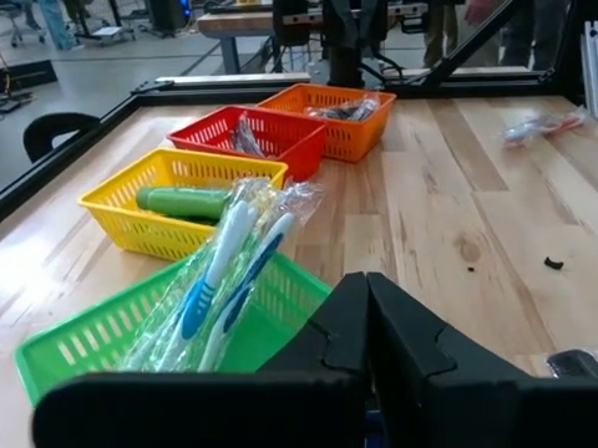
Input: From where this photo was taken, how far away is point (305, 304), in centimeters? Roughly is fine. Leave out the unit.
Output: 26
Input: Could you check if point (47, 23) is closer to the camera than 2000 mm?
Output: No.
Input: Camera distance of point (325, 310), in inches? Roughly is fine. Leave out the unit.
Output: 3
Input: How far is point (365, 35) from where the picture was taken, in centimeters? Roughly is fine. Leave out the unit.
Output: 44
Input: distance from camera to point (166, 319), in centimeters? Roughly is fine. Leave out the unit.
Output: 25
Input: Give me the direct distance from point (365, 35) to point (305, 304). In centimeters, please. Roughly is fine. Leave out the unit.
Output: 32
